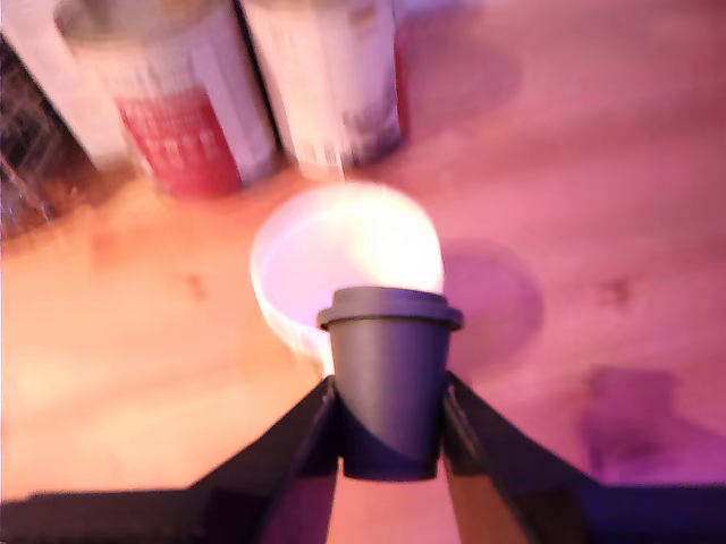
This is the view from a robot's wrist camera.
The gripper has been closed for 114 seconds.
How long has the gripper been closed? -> The gripper has been closed for 114 seconds.
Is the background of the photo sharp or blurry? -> Blurry
What's the range from the camera to the point at (346, 266)? (in centimetres) Leave out the unit. -> 27.4
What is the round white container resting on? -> The round white container is resting on a wooden surface.
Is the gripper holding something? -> Yes
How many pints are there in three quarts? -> Six pints
